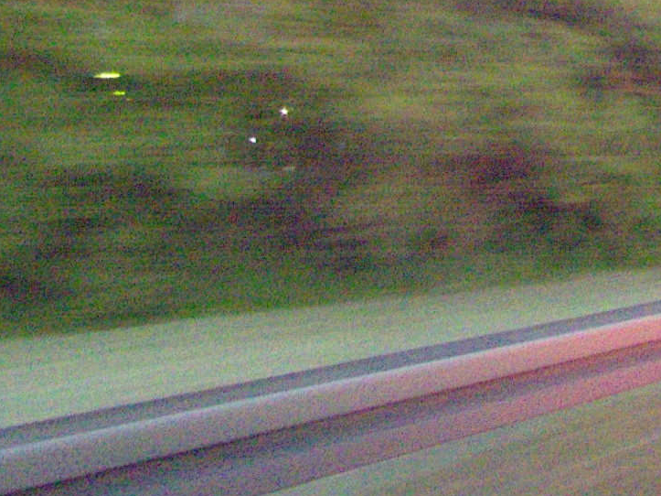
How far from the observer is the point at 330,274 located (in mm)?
13053

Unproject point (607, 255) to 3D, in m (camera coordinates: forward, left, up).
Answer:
(14.97, -4.66, -0.18)

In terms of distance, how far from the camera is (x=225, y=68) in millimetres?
11090

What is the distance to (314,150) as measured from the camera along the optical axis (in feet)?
45.1

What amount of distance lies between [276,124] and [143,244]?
2687 millimetres

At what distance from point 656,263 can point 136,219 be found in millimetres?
8116

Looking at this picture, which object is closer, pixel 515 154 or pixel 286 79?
pixel 286 79

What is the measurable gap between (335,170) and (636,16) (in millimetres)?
4997

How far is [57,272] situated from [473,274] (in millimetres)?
5472

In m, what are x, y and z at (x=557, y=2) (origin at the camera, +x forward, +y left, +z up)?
(14.50, -3.74, 3.92)

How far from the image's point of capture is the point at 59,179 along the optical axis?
12226 mm

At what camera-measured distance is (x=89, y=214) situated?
12.8 metres

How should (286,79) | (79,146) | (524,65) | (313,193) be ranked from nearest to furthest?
(79,146) < (286,79) < (524,65) < (313,193)

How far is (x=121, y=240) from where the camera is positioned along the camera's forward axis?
1226 centimetres

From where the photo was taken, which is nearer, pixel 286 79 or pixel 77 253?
pixel 286 79

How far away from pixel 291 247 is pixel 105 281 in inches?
147

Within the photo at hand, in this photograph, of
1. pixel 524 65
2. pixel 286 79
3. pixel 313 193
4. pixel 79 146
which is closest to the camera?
pixel 79 146

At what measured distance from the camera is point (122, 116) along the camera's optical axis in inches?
471

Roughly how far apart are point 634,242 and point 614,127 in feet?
13.1

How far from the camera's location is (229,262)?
532 inches

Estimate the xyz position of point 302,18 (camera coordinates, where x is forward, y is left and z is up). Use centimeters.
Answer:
(1231, 39, 296)

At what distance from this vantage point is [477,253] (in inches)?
531
